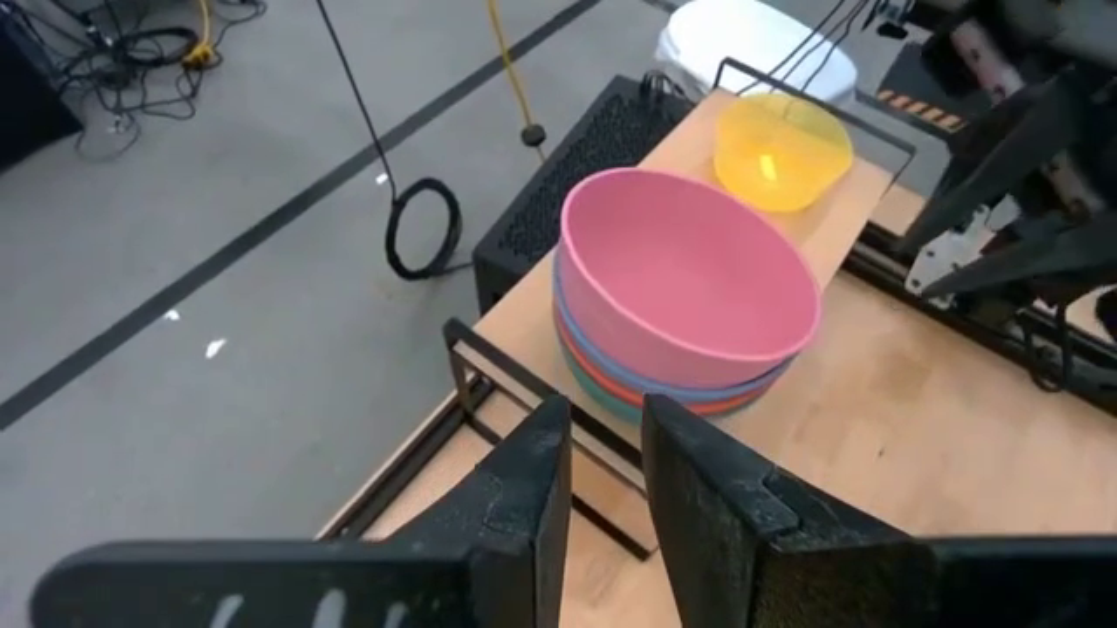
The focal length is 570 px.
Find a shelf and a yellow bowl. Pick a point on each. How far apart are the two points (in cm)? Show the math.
Shelf: at (859, 189), depth ~ 52.6 cm
Yellow bowl: at (781, 149), depth ~ 51.7 cm
Difference across the image ~ 8.5 cm
Depth difference = 52.6 - 51.7 = 0.9 cm
Distance = sqrt(difference across the image**2 + depth difference**2) = sqrt(8.5**2 + 0.9**2) = 8.5 cm
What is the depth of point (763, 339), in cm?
34.2
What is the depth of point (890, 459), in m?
0.54
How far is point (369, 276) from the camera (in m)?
1.61
